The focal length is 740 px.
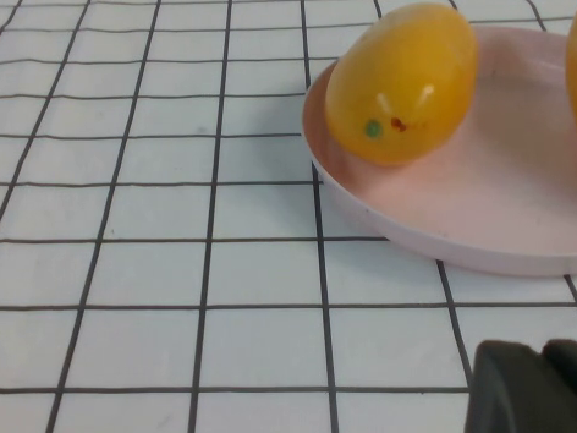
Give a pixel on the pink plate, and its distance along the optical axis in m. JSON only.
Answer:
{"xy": [471, 198], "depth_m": 0.335}

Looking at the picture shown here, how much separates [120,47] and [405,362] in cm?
28.2

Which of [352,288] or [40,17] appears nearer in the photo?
[352,288]

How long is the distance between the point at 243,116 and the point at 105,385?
179 millimetres

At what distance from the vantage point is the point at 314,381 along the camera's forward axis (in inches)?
10.29

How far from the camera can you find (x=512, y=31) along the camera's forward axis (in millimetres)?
410

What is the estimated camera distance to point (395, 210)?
329 mm

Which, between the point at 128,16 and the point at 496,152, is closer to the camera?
the point at 496,152

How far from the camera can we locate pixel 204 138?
37.8cm

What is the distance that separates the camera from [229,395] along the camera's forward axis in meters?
0.26

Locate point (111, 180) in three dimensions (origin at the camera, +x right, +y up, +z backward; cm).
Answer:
(-8.5, 1.7, -35.2)

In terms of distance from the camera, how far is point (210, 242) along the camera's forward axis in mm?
317

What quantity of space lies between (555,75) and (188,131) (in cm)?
19.5

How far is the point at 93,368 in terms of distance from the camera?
10.49 inches

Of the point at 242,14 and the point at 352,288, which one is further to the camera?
the point at 242,14

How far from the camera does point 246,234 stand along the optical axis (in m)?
0.32

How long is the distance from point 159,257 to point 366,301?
89 mm

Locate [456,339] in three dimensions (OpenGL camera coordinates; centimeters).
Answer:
(6.2, -4.5, -27.5)
